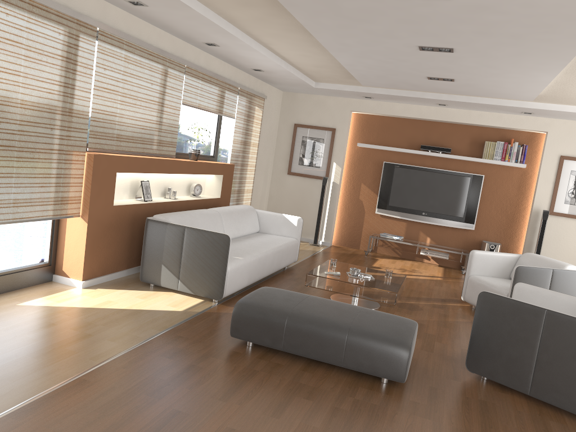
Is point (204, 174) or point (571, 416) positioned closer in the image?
point (571, 416)

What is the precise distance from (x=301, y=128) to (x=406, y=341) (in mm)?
5800

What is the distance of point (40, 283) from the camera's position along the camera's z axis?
442 centimetres

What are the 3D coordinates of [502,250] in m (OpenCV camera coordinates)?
(3.40, 0.55, 7.92)

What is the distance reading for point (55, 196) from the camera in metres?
4.11

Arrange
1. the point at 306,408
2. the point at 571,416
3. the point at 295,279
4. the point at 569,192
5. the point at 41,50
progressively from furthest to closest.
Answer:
the point at 569,192, the point at 295,279, the point at 41,50, the point at 571,416, the point at 306,408

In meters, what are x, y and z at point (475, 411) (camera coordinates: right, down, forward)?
(1.18, 1.23, 3.15)

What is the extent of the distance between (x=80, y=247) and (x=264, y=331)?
6.50 feet

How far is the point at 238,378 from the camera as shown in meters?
3.14

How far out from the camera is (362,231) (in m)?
8.62

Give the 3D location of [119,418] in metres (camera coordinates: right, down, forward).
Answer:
(-0.85, 1.02, 2.51)

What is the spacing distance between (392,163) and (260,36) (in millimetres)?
3858

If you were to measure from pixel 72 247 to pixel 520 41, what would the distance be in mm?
4070

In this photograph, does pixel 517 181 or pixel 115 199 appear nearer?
pixel 115 199

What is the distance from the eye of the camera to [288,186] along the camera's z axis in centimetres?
873

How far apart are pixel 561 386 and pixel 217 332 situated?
2.41 m

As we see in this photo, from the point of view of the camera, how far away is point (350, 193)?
28.4ft

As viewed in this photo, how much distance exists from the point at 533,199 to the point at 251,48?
4940 mm

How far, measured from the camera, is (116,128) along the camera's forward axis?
184 inches

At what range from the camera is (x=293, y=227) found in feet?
21.4

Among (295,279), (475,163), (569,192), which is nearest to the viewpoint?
(295,279)

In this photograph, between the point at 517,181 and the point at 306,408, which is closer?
the point at 306,408

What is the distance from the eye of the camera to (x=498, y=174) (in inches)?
310
